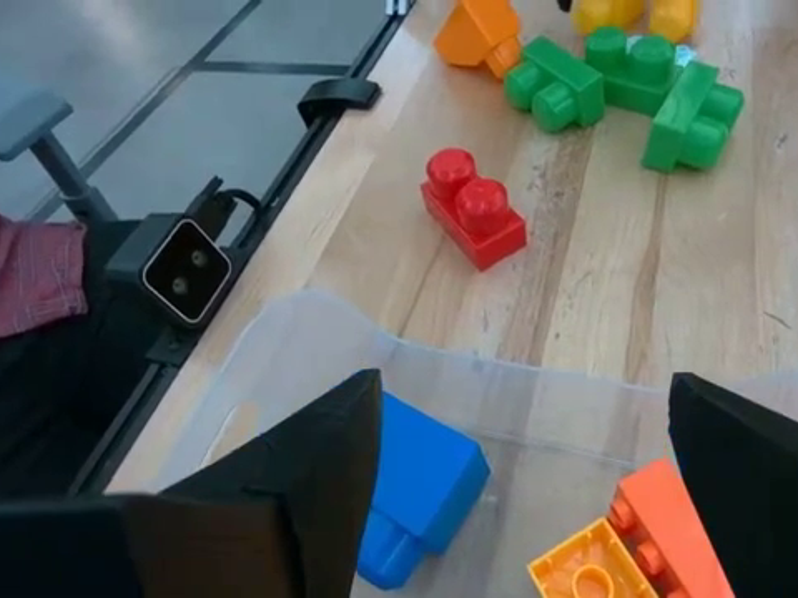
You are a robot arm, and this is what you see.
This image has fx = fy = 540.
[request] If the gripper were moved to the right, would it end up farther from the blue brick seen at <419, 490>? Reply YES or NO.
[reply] YES
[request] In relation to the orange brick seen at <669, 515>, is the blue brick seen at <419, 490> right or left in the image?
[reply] left
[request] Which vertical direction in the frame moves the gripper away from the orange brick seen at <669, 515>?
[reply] up
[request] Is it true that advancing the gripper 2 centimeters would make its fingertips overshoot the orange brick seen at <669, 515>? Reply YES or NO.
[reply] NO
